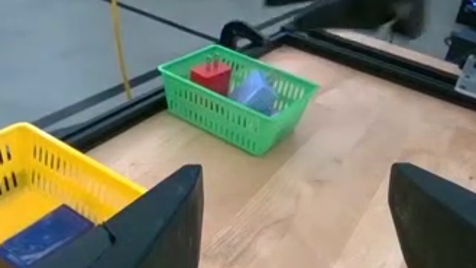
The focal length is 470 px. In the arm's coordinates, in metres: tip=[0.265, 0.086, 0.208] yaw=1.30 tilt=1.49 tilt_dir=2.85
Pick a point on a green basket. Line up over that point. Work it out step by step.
Green basket: at (238, 103)
Going straight down, the gripper lands: below the picture
Error right in the picture ≈ 0.001 m
Error up in the picture ≈ 0.342 m
Picture right, in the arm's axes = (cos(yaw), sin(yaw)) = (cos(1.30), sin(1.30)) = (0.267, 0.964)
Picture up, in the arm's axes = (-sin(yaw), cos(yaw)) = (-0.964, 0.267)
Move = error right × picture right + error up × picture up = 0.001 × (0.267, 0.964) + 0.342 × (-0.964, 0.267) = (-0.329, 0.092) m
Goal = tip + move = (0.265, 0.086) + (-0.329, 0.092) = (-0.064, 0.178) m
Distance to move = √((-0.329)² + 0.092²) = 0.342 m
Lined up already (within 0.02 m)? 0.342 ≥ 0.02, so no
